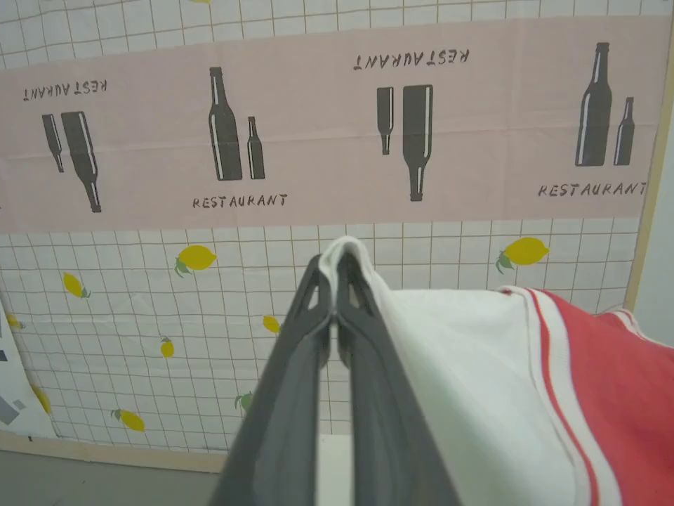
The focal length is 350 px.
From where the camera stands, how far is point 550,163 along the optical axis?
1.823 feet

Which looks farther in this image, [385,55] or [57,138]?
[57,138]

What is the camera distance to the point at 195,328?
68.8 cm

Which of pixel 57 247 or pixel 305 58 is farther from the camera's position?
pixel 57 247

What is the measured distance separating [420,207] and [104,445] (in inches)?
37.14

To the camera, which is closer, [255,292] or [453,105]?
[453,105]

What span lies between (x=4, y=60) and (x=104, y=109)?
204 mm

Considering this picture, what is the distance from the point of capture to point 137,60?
52.6 cm

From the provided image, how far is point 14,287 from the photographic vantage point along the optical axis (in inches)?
26.80

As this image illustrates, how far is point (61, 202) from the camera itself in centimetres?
61.2

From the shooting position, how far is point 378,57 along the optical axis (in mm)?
516

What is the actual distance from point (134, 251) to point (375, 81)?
0.539 metres

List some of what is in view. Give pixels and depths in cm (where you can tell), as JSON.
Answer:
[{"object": "garment", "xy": [644, 393]}, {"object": "printed panel", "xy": [292, 141], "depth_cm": 56.0}]

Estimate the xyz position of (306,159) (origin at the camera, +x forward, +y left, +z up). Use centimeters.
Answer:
(56.9, 5.2, 16.0)

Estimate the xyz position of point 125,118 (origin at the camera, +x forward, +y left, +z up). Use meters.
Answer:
(0.556, 0.366, 0.234)

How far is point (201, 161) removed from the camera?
0.577 meters

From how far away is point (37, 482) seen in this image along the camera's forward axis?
2.611 ft

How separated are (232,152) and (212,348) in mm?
403
